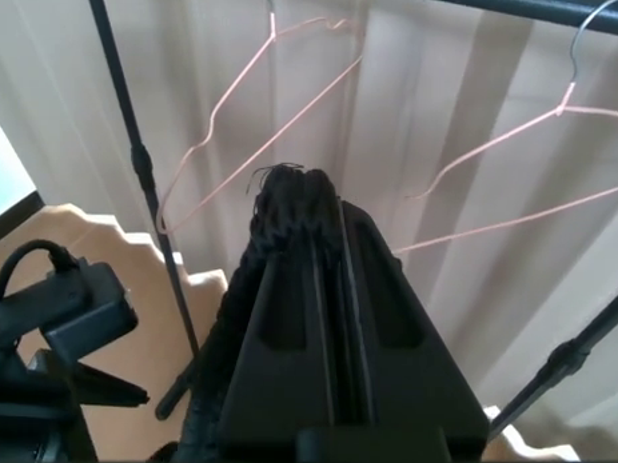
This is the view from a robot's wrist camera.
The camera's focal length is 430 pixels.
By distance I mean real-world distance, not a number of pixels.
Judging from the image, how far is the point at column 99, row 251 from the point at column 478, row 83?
1.534 m.
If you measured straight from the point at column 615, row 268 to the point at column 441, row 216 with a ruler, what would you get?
0.296 m.
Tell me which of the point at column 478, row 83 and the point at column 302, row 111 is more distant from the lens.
The point at column 302, row 111.
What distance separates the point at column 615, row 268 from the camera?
0.740 m.
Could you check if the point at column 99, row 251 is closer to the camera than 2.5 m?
Yes.
